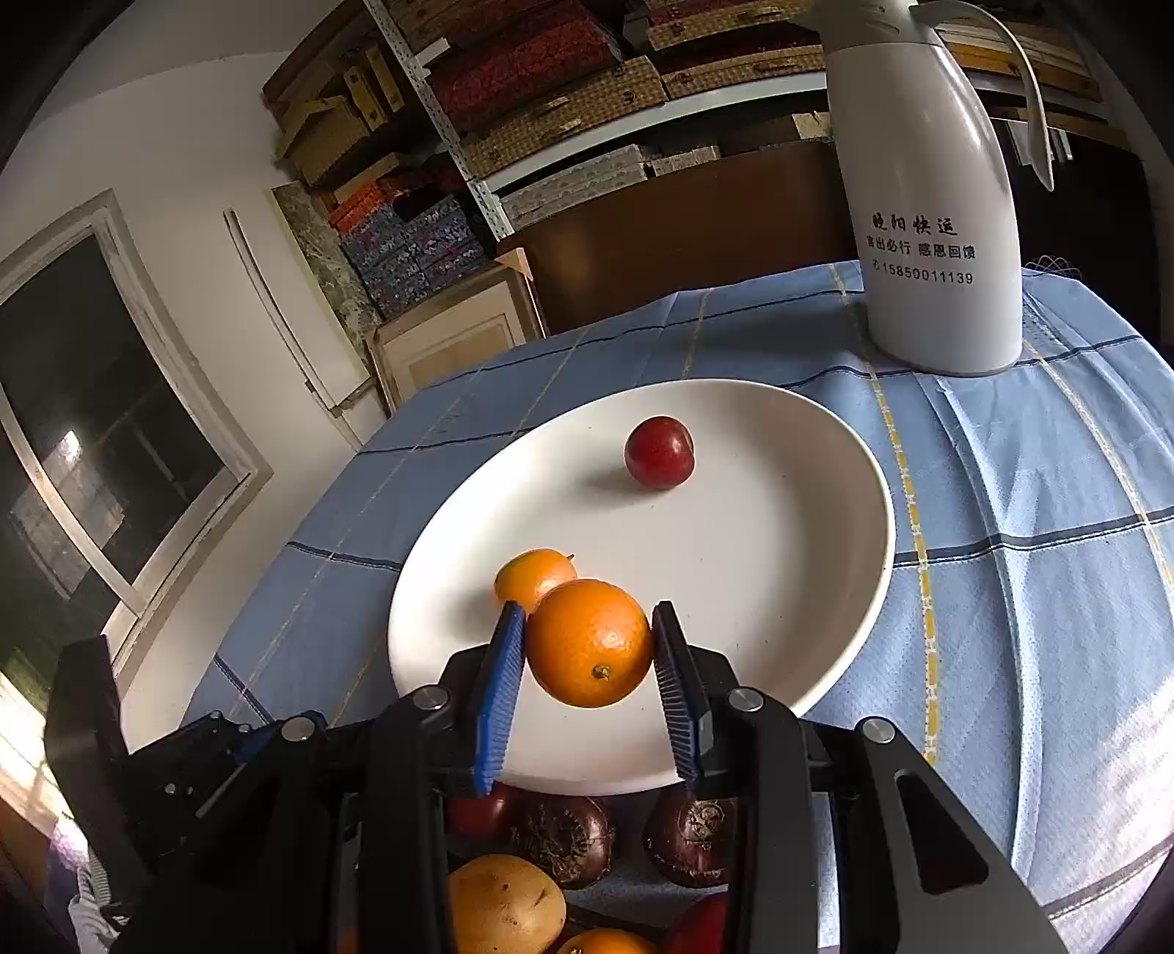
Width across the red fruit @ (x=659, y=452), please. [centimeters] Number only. 4
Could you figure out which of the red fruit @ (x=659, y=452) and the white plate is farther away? red fruit
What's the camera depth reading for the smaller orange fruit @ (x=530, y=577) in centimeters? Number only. 20
